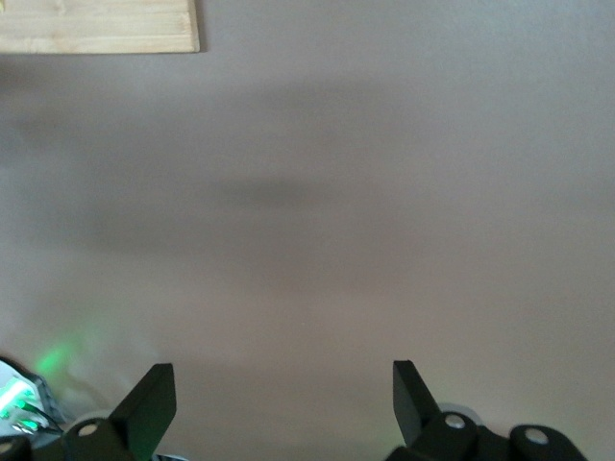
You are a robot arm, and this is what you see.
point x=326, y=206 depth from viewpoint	0.495 meters
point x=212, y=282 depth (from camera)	0.595 meters
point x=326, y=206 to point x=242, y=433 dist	0.541 meters
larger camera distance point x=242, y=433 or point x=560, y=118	point x=242, y=433
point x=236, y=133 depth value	0.478 meters
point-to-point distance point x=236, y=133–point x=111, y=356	0.548 meters
